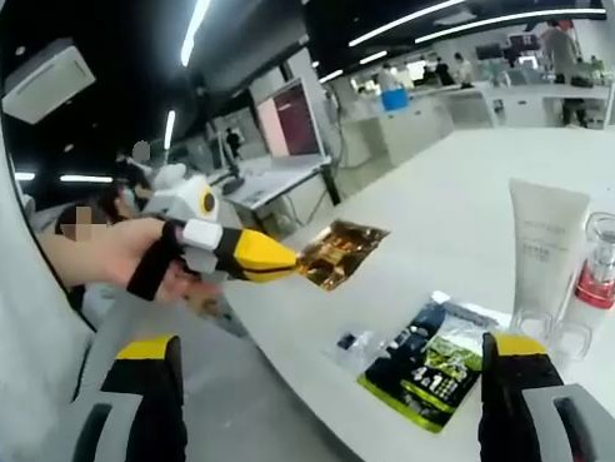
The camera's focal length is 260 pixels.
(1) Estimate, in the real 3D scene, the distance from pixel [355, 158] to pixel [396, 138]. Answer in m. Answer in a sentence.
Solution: The distance separating pixel [355, 158] and pixel [396, 138] is roughly 0.93 m.
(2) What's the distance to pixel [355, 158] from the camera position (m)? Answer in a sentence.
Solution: The depth at pixel [355, 158] is 3.65 m.
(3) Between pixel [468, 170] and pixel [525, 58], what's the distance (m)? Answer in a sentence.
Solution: The estimated distance from pixel [525, 58] to pixel [468, 170] is 4.34 m.
